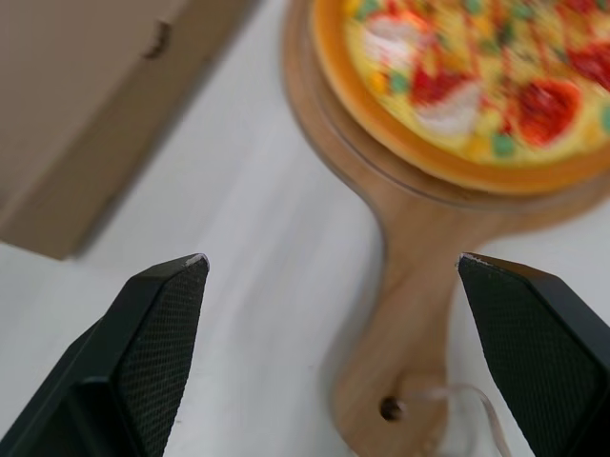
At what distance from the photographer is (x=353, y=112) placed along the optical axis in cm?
15.9

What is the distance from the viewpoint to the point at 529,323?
0.073 metres

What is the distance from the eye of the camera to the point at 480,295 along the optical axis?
0.094 metres

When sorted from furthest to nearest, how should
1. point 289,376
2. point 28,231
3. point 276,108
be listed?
1. point 276,108
2. point 289,376
3. point 28,231

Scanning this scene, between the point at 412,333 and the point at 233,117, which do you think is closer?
the point at 412,333

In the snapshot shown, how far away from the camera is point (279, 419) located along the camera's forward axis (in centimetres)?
15.7

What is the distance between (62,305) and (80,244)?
1.11 inches

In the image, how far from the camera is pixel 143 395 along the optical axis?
0.209ft

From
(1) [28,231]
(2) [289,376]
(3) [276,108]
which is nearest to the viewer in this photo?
(1) [28,231]

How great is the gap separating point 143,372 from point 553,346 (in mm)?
73

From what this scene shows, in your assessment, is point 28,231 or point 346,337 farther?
point 346,337

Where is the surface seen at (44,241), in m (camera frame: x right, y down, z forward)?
(-0.102, 0.004, 0.145)

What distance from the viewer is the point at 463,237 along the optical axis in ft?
0.559

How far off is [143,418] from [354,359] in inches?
4.19

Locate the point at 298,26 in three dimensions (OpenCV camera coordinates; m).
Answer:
(-0.003, -0.103, 0.186)

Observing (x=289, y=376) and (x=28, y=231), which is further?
(x=289, y=376)

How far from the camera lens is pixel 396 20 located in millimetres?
169

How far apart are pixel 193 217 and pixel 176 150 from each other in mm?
36

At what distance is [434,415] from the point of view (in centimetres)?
15.3

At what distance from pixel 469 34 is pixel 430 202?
3.11 inches

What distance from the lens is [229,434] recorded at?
0.155 metres

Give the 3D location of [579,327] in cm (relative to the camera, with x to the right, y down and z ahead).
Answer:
(4.8, 1.6, 6.4)

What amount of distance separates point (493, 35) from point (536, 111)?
0.042 metres
